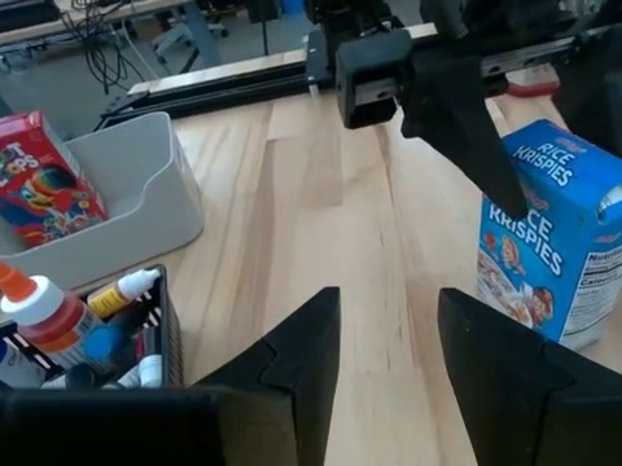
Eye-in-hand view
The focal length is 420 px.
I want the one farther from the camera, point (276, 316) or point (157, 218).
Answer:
Point (157, 218).
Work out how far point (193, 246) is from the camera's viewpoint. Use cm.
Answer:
~41 cm.
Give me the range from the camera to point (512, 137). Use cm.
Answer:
~21 cm.
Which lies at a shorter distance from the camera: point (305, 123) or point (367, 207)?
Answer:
Point (367, 207).
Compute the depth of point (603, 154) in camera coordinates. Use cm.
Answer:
~18 cm.
